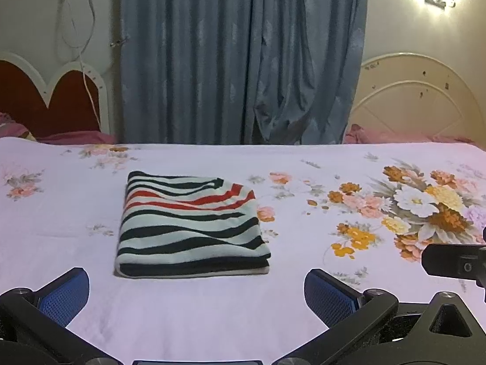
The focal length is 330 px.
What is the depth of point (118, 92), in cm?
190.0
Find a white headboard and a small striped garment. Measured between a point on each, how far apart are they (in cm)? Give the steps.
White headboard: at (406, 93), depth ≈ 193.7 cm
Small striped garment: at (184, 226), depth ≈ 50.2 cm
Difference in the image plane ≈ 169.1 cm
Depth difference = 193.7 - 50.2 = 143.5 cm
Total distance = sqrt(difference in the image plane^2 + depth difference^2) = sqrt(169.1^2 + 143.5^2) = 221.8 cm
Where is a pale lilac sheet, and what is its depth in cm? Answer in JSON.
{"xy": [26, 212], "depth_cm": 58.5}
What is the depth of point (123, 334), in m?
0.354
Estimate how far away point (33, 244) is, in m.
0.499
